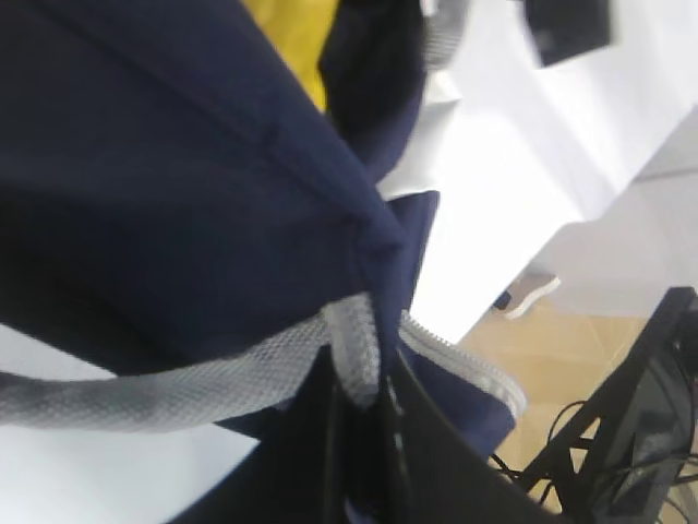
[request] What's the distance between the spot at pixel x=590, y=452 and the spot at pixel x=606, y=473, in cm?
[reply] Around 2.3 cm, point to point.
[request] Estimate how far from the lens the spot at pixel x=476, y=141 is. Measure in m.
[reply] Maybe 0.417 m.
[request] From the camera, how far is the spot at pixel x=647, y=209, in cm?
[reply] 106.2 cm, roughly.
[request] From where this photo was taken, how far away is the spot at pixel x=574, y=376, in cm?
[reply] Its depth is about 160.9 cm.
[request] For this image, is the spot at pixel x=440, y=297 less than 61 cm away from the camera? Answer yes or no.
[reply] yes
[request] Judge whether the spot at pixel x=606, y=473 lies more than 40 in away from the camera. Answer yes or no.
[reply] no
